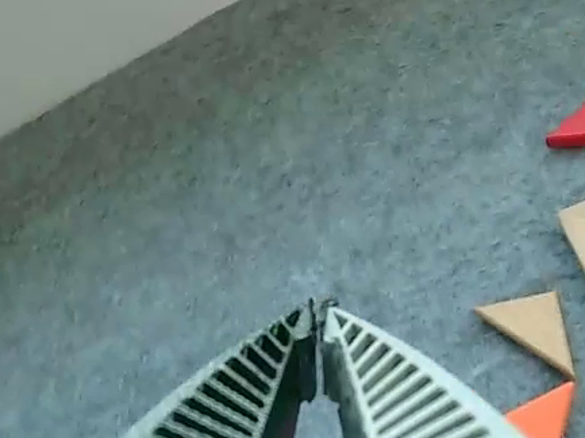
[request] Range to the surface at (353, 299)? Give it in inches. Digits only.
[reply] 11.4
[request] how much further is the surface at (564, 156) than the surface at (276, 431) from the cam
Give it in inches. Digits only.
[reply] 6.6
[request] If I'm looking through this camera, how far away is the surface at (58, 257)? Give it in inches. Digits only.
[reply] 16.4
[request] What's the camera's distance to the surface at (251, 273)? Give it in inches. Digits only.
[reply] 12.9
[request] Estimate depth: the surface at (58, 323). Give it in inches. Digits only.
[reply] 15.1
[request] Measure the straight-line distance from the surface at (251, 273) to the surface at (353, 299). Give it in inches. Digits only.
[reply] 2.5
